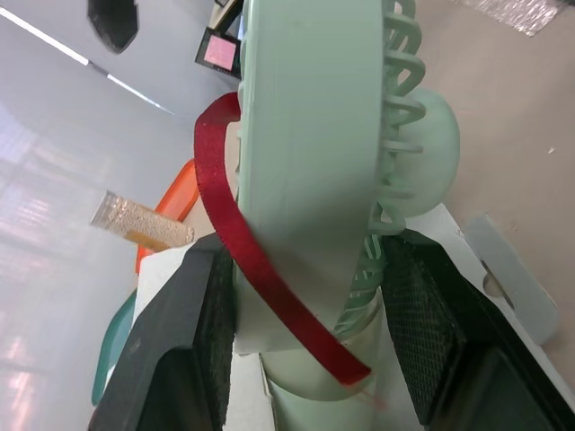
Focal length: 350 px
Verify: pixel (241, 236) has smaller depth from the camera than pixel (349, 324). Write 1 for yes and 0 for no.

1

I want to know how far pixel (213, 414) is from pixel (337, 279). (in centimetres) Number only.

3.4

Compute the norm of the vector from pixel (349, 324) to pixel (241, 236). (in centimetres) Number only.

5.0

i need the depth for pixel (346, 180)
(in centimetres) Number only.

6.3

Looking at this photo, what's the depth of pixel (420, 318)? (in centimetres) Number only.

6.9

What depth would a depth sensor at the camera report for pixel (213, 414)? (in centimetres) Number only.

6.3

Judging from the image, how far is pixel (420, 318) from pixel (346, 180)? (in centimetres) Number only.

3.1

